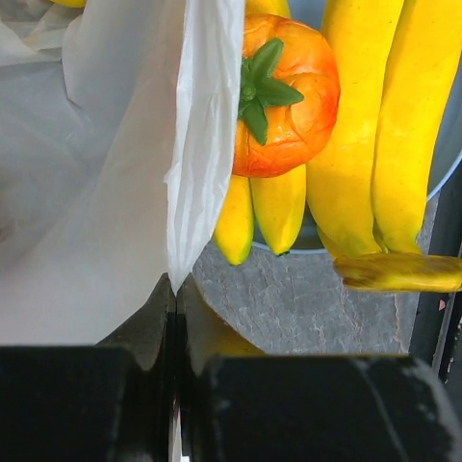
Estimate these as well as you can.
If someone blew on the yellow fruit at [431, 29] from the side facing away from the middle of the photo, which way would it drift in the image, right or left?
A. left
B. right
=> A
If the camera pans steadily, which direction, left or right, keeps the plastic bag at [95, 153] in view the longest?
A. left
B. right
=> A
